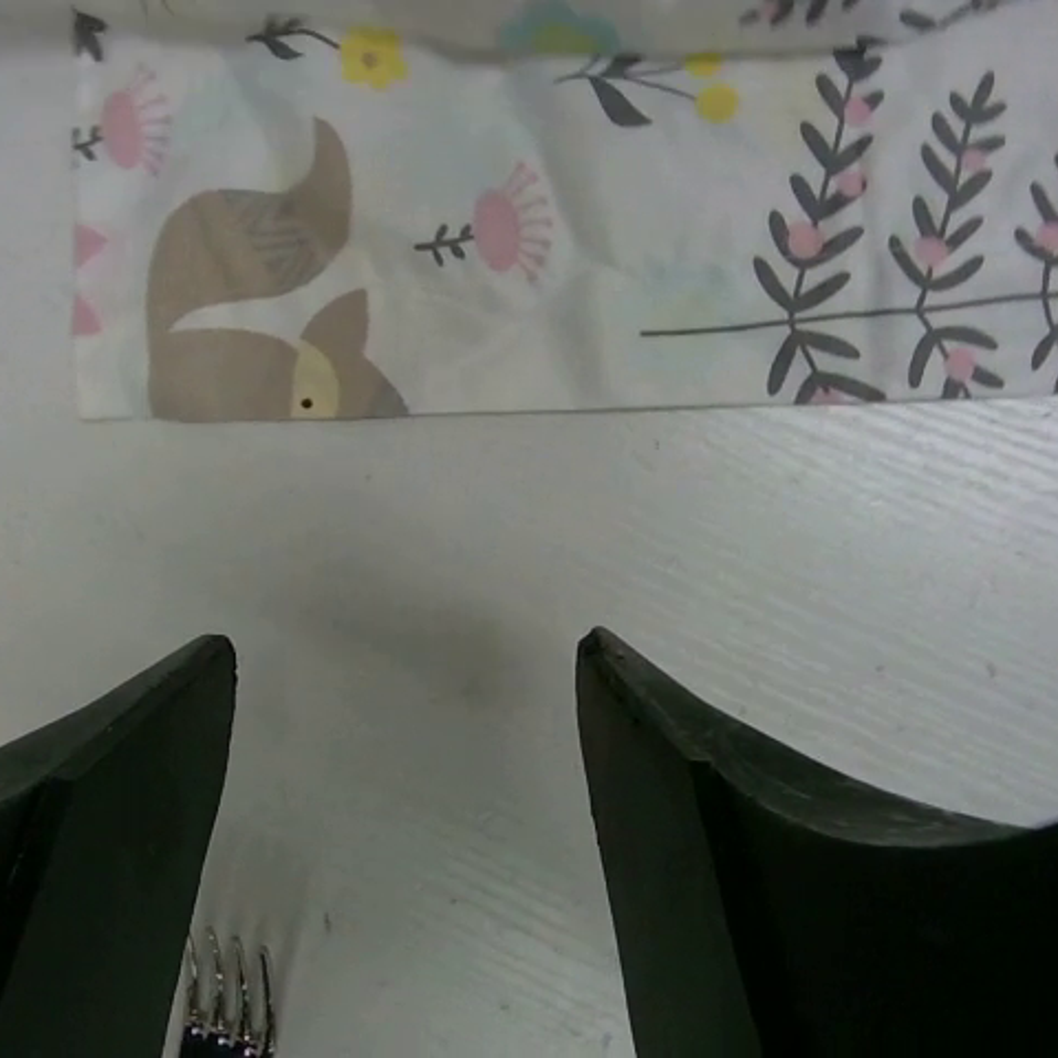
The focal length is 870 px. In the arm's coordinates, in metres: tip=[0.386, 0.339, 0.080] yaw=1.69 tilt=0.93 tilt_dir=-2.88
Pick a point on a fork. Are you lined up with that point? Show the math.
Fork: pixel (201, 1023)
Spot straight below the gripper: (449, 629)
Error right in the picture ≈ -0.065 m
Error up in the picture ≈ -0.096 m
Picture right, in the arm's axes = (cos(yaw), sin(yaw)) = (cos(1.69), sin(1.69)) = (-0.119, 0.993)
Picture up, in the arm's axes = (-sin(yaw), cos(yaw)) = (-0.993, -0.119)
Move = error right × picture right + error up × picture up = -0.065 × (-0.119, 0.993) + (-0.096) × (-0.993, -0.119) = (0.103, -0.053) m
Target = tip + move = (0.386, 0.339) + (0.103, -0.053) = (0.489, 0.286) m
Length of the move = √(0.103² + (-0.053)²) = 0.116 m
Lined up (within 0.02 m)? 0.116 ≥ 0.02, so no
